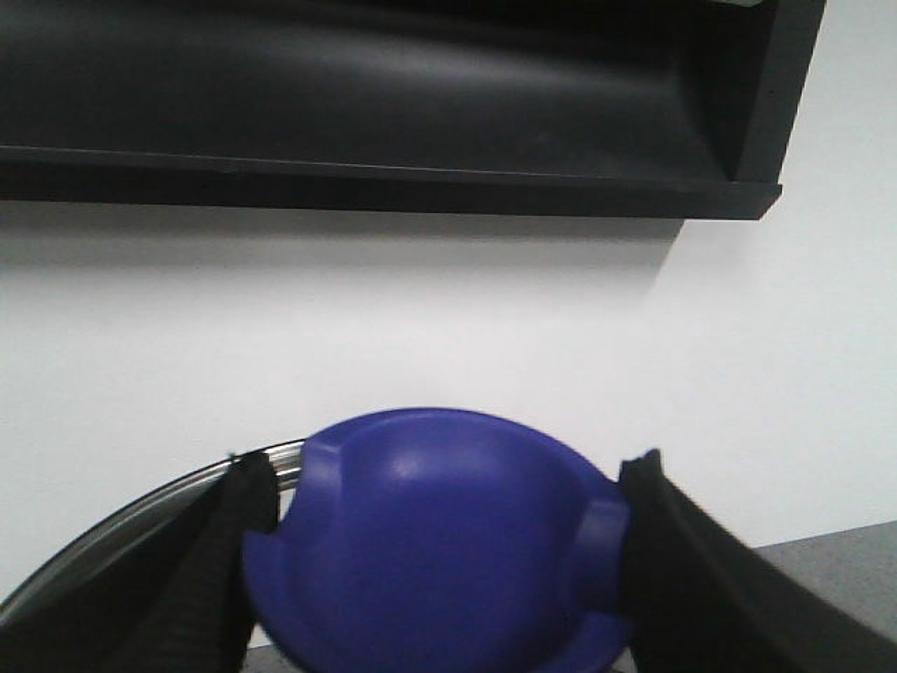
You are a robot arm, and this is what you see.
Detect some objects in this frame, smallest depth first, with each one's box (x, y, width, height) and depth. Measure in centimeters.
1. round metal pan: [0, 440, 303, 185], 15.0 cm
2. black shelf: [0, 0, 823, 219], 43.2 cm

